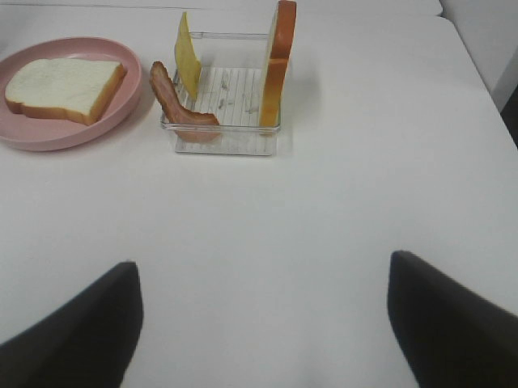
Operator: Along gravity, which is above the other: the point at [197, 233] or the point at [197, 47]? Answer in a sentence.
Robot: It's the point at [197, 47].
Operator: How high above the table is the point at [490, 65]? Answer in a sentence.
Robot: It's 0.017 m up.
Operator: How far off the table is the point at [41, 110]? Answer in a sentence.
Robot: It's 0.018 m up.
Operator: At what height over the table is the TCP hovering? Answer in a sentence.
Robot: The tips are 0.236 m up.
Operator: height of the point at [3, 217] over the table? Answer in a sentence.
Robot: Its height is 0.000 m.
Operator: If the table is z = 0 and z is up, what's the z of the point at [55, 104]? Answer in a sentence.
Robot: It's 0.024 m up.
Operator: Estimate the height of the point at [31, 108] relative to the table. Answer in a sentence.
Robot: It's 0.021 m up.
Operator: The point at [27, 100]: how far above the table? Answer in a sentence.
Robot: Its height is 0.024 m.
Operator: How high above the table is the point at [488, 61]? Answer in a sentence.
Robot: Its height is 0.018 m.
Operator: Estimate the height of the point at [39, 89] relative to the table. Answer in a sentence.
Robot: Its height is 0.024 m.
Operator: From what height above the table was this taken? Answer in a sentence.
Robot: It's 0.349 m up.
